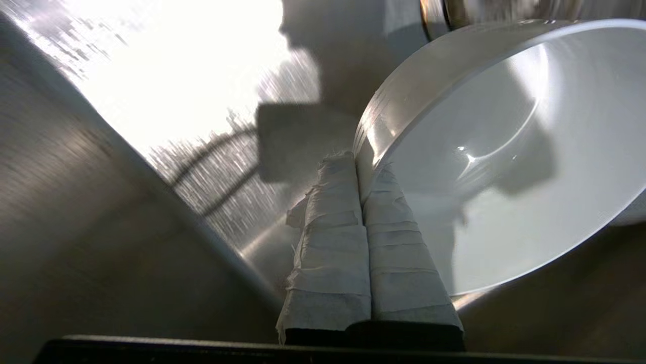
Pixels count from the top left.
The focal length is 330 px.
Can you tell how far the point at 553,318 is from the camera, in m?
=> Approx. 0.279 m.
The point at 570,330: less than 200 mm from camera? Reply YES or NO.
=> NO.
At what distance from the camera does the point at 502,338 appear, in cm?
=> Approx. 29.0 cm.
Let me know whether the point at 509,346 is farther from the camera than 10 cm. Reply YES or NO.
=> YES.
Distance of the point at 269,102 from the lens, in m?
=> Approx. 0.228 m.
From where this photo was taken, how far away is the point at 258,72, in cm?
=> Approx. 21.9 cm.
